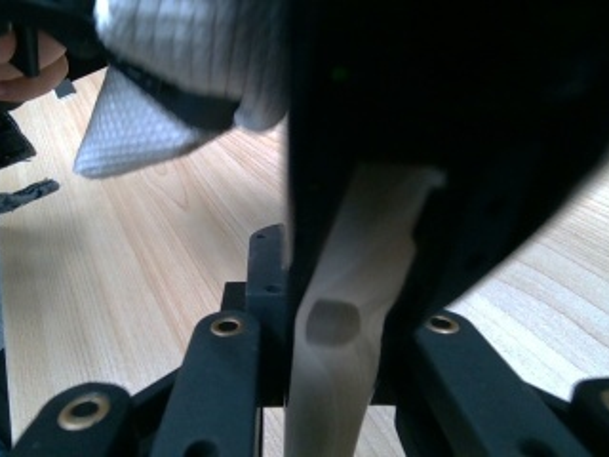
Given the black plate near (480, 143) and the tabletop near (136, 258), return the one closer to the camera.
the black plate
